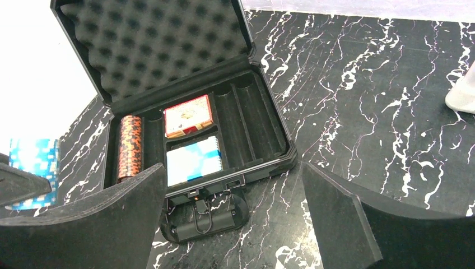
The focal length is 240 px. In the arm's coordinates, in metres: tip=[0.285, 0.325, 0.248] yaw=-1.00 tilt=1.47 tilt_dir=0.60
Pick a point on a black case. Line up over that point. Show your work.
Black case: pixel (198, 50)
Spot straight below the gripper: (282, 240)
Offset right in the image ≈ -0.110 m
Offset up in the image ≈ 0.334 m
Image right, in the arm's axes = (cos(yaw), sin(yaw)) = (cos(-1.00), sin(-1.00)) = (0.540, -0.841)
Image up, in the arm's axes = (-sin(yaw), cos(yaw)) = (0.841, 0.540)
Move = offset right × image right + offset up × image up = -0.110 × (0.540, -0.841) + 0.334 × (0.841, 0.540) = (0.221, 0.273) m
Goal = tip + move = (0.285, 0.325) + (0.221, 0.273) = (0.506, 0.598) m
Distance to move = √(0.221² + 0.273²) = 0.351 m
Lined up before moving (within 0.02 m)? 0.351 ≥ 0.02, so no
